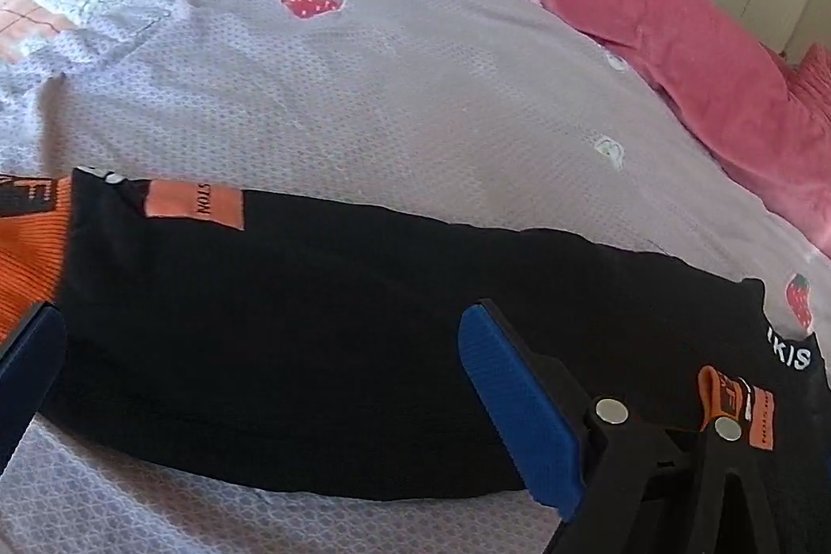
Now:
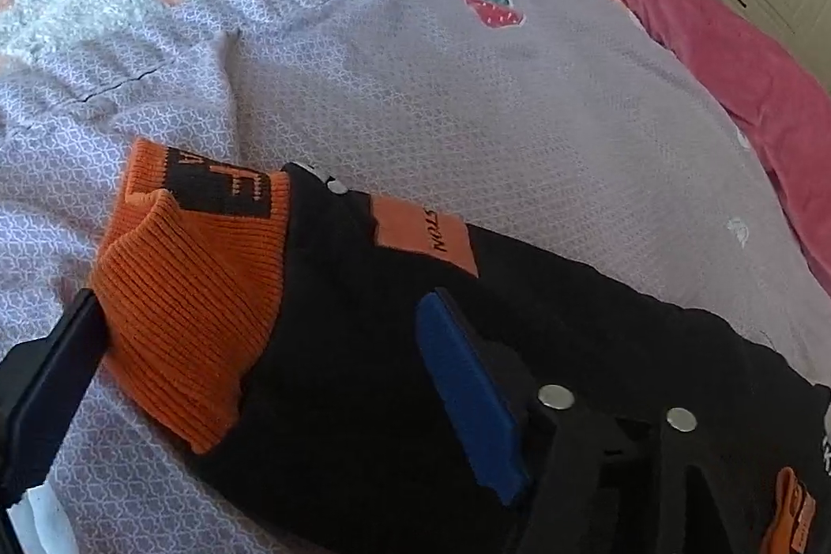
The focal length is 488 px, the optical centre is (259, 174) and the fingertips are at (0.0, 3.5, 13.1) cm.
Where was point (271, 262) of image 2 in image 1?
[55, 242]
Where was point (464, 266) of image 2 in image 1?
[228, 223]
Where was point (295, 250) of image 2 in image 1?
[75, 230]
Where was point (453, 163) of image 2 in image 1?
[242, 144]
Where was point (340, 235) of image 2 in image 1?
[111, 214]
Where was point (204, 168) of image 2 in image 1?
[11, 184]
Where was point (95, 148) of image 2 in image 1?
out of view
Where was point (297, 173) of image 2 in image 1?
[77, 174]
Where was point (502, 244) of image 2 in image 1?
[276, 201]
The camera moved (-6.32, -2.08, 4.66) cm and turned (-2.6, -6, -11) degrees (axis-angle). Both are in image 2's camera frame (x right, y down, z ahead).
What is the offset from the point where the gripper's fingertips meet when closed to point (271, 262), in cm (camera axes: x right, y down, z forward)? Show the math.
Same point in image 1: (55, 242)
Lens distortion: too large to triangulate
Depth ≈ 13.2 cm
Right of the camera = (x - centre x) · depth / focal length = (271 - 259) · 13.2 / 488 = 0.3 cm
Down from the camera = (y - centre y) · depth / focal length = (262 - 174) · 13.2 / 488 = 2.4 cm
Offset = (right, down, depth) - fingertips = (0.3, 2.4, 13.2) - (0.0, 3.5, 13.1) = (0.3, -1.1, 0.1) cm
Between the fingers? yes
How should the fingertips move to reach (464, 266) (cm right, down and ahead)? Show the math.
Same point in image 1: (228, 223)
Lens distortion: too large to triangulate
Depth ≈ 15.2 cm
Right of the camera ≈ 6.9 cm
Down from the camera ≈ 3.1 cm
Offset = (right, down, depth) - fingertips = (6.9, 3.1, 15.2) - (0.0, 3.5, 13.1) = (6.9, -0.4, 2.1) cm
Between the fingers? no
